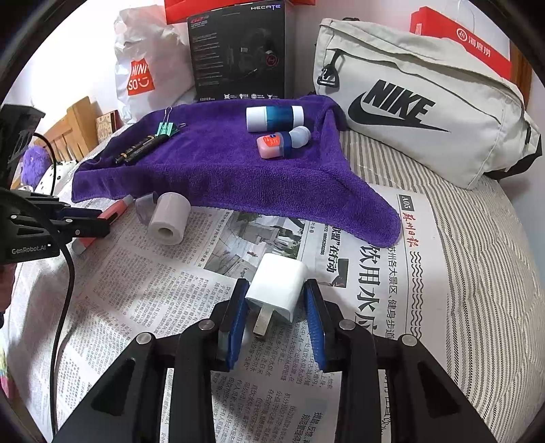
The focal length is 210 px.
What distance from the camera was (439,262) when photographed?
0.420ft

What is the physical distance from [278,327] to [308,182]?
3.81 inches

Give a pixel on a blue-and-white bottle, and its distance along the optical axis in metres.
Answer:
(274, 118), 0.243 metres

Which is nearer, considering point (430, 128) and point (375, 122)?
point (430, 128)

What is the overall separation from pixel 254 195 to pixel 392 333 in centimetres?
13.6

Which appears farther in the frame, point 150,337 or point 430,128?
point 430,128

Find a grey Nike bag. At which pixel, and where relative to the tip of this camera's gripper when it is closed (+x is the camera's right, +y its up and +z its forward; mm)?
[425, 102], offset (183, 196, 43)

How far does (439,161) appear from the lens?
8.00 inches

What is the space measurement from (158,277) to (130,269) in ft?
0.097

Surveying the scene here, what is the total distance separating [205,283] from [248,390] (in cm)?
7.4

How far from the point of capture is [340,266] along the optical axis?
136mm

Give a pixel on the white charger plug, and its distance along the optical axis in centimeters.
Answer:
[277,288], 10.2 centimeters

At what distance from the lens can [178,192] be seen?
0.168 metres

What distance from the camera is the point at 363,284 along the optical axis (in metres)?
0.125

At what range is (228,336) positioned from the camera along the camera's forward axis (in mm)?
70

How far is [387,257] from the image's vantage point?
0.447 ft

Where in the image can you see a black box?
(238,55)

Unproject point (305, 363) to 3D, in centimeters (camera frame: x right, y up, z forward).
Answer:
(1.5, -7.0, 9.5)

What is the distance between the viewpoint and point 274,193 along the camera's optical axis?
0.152 meters

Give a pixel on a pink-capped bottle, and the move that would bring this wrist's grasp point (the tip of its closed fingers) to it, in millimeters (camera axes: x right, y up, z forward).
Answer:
(280, 143), offset (3, 128, 75)

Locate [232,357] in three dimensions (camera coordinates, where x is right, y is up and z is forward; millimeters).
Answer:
(-16, -46, 66)

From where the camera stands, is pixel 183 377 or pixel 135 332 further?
pixel 135 332
